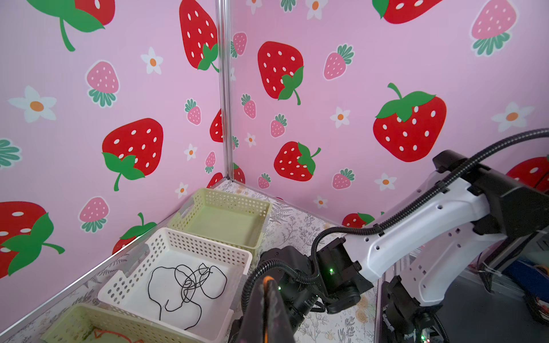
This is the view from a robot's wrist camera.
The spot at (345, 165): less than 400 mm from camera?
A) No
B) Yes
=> A)
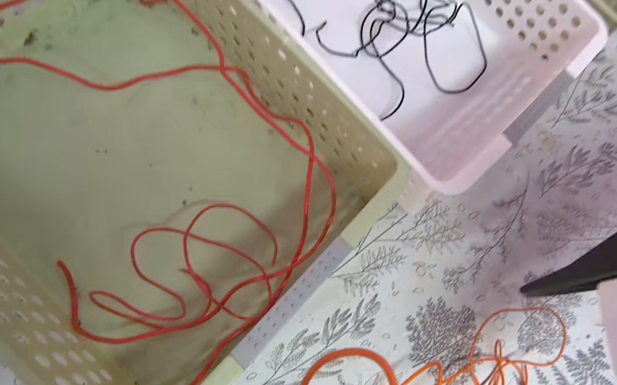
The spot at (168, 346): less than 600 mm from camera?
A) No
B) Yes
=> B)
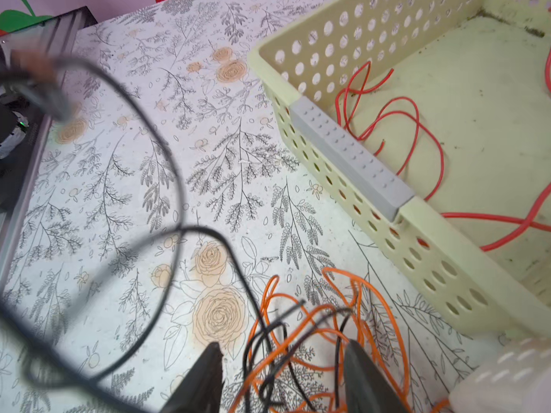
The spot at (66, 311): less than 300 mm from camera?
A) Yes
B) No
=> A)
